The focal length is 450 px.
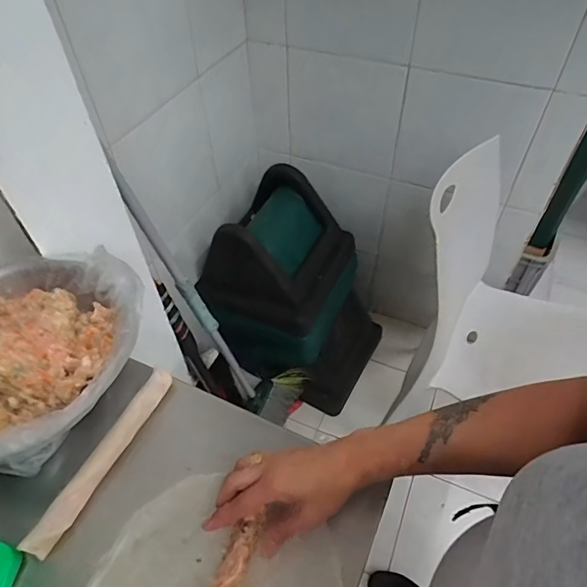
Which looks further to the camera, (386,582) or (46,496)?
(386,582)

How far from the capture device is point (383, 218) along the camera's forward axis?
146.2 centimetres

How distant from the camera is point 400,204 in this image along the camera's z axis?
135.5 centimetres

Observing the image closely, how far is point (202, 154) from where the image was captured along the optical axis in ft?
3.88

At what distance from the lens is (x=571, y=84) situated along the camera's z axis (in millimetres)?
775

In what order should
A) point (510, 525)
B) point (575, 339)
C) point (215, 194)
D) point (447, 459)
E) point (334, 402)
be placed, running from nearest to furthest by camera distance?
1. point (510, 525)
2. point (447, 459)
3. point (575, 339)
4. point (215, 194)
5. point (334, 402)

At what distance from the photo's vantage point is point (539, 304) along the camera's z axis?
1092 mm

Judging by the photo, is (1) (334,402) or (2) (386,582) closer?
(2) (386,582)

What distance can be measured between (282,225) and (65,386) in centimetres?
95.3

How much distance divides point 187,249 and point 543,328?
924 mm

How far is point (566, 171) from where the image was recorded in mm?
958

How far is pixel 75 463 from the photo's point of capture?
0.51m

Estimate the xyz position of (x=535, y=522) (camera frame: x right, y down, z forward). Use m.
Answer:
(0.125, 0.118, 0.235)

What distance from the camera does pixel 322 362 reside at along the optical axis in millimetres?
1398

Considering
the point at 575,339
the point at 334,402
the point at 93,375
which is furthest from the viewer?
the point at 334,402

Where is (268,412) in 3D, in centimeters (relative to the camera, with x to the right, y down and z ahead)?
(-7.6, 35.8, 136.9)

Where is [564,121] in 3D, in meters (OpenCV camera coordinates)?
(0.526, -0.334, 0.883)

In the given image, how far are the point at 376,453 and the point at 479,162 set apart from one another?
71.9 centimetres

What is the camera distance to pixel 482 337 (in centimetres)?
103.9

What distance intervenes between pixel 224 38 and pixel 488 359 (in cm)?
104.7

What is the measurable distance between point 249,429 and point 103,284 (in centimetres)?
24.0

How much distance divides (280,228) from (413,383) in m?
0.61

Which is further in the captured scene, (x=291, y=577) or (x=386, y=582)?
(x=386, y=582)
